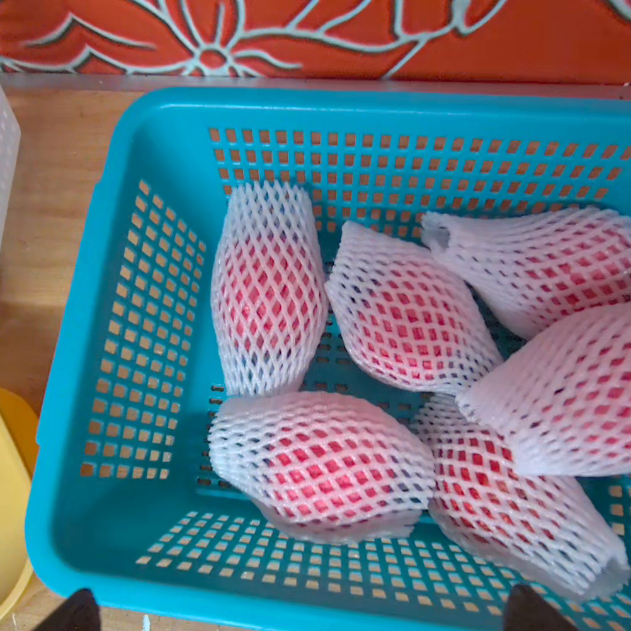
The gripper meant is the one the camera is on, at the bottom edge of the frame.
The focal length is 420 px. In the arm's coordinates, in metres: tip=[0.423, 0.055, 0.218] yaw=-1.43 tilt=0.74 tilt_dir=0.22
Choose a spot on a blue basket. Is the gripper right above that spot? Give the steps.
Blue basket: pixel (364, 108)
Spot straight below the gripper: (324, 543)
Offset right in the picture ~ 0.025 m
Offset up in the picture ~ 0.220 m
Picture right, in the arm's axes = (cos(yaw), sin(yaw)) = (cos(-1.43), sin(-1.43)) = (0.140, -0.990)
Picture up, in the arm's axes = (-sin(yaw), cos(yaw)) = (0.990, 0.140)
Move = offset right * picture right + offset up * picture up = 0.025 * (0.140, -0.990) + 0.220 * (0.990, 0.140) = (0.221, 0.006) m
Goal = tip + move = (0.423, 0.055) + (0.221, 0.006) = (0.644, 0.061) m
Distance to move = sqrt(0.221**2 + 0.006**2) = 0.221 m
Lined up (within 0.02 m)? 0.221 >= 0.02, so no
